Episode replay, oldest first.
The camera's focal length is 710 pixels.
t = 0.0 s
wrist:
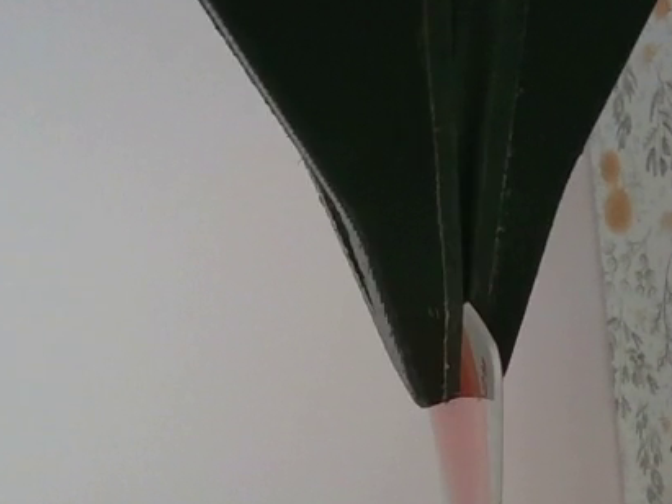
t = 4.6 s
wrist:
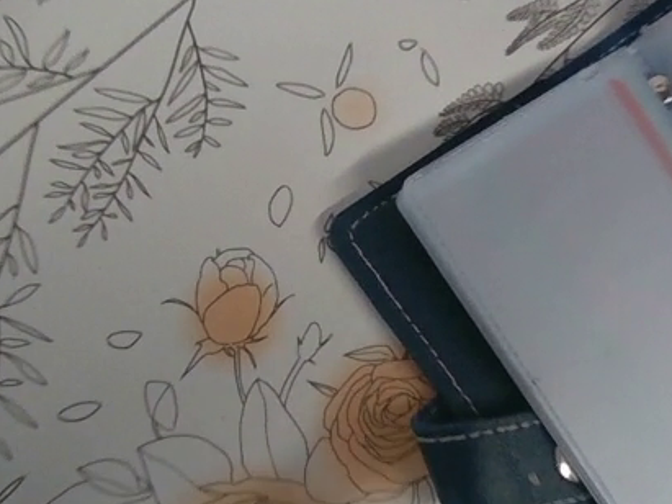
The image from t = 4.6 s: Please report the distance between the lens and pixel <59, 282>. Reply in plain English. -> The depth of pixel <59, 282> is 14.6 cm.
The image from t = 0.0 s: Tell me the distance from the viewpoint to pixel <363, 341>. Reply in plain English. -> The range from the camera to pixel <363, 341> is 56.8 cm.
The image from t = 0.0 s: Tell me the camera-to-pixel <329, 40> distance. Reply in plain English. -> The distance from the camera to pixel <329, 40> is 5.5 cm.
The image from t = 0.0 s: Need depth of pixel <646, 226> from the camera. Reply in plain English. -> Seen from the camera, pixel <646, 226> lies at a depth of 56.7 cm.
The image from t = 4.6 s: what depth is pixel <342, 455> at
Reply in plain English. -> Pixel <342, 455> appears at a camera distance of 14.2 cm.
